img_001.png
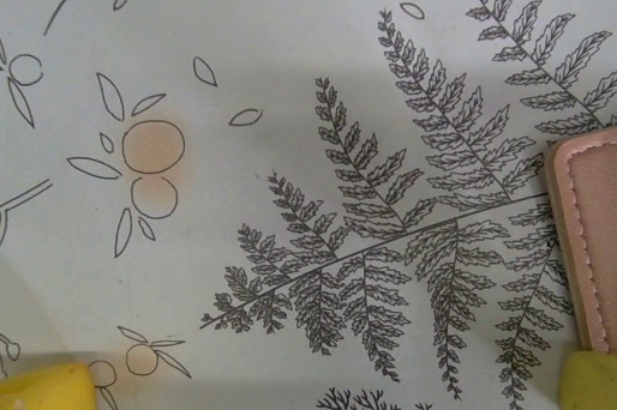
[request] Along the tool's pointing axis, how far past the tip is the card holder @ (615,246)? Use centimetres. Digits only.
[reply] 0.7
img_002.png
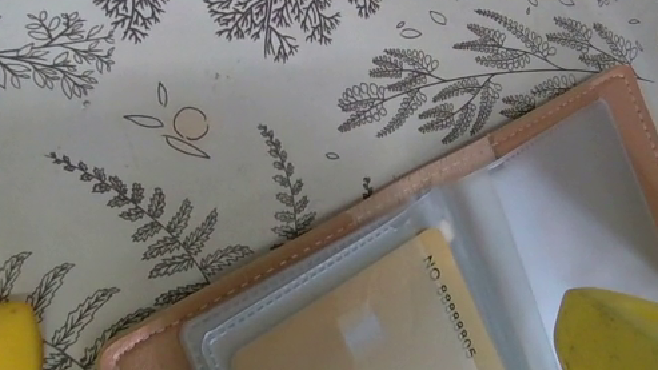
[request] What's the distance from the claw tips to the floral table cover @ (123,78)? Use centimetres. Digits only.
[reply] 5.9
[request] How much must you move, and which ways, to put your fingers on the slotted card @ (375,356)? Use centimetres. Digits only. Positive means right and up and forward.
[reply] 1.7, -1.7, 0.7
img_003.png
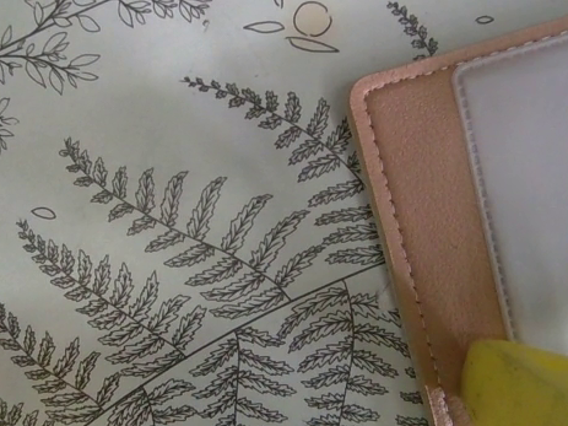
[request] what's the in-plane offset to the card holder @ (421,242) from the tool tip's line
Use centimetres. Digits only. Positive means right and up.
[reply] 3.8, 2.3
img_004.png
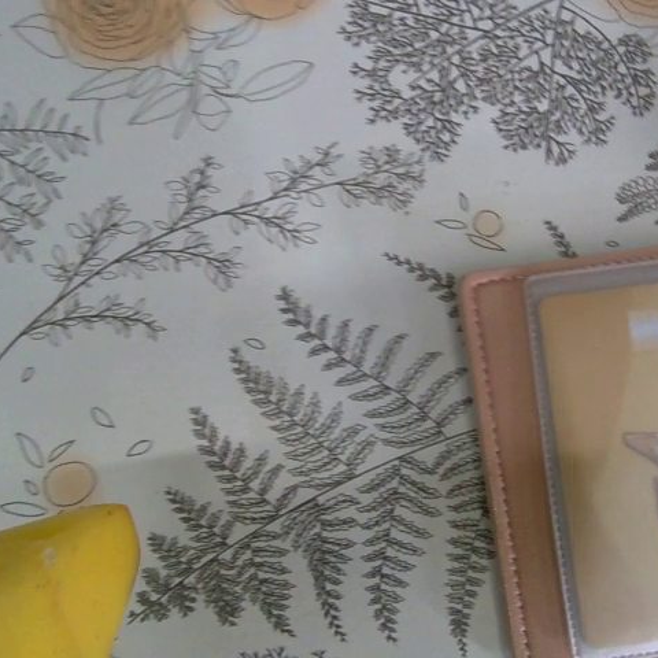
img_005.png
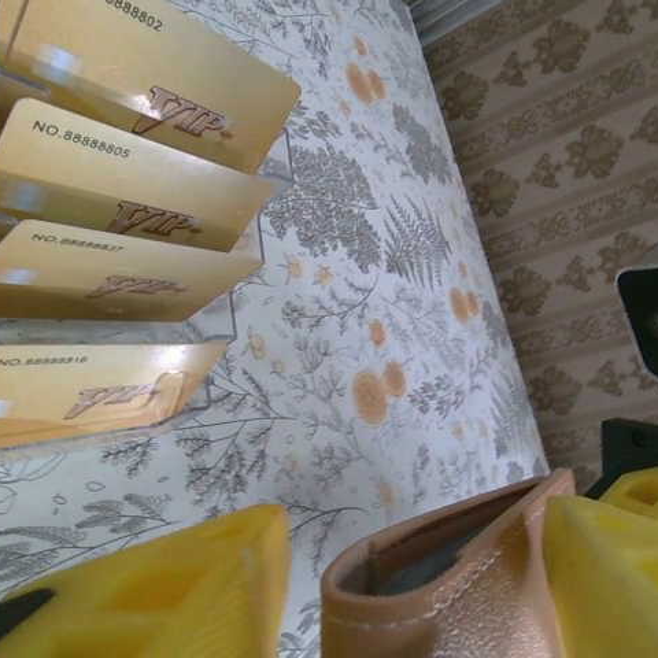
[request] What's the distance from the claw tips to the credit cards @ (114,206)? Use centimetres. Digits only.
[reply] 13.2
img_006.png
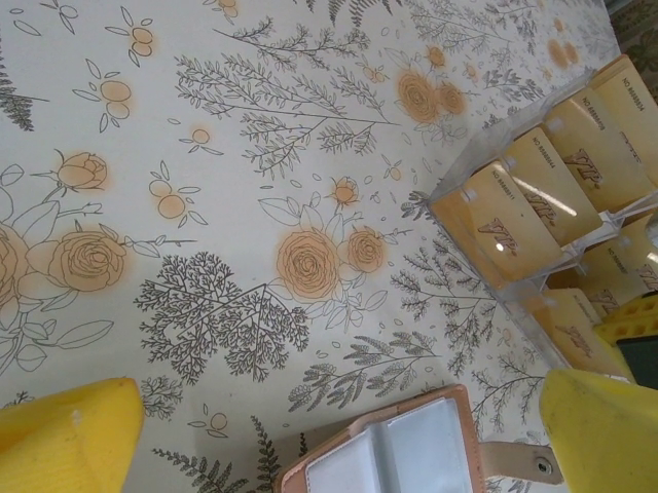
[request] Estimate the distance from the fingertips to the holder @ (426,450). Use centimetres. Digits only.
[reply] 16.5
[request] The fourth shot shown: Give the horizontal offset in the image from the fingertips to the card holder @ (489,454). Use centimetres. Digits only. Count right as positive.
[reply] 2.3
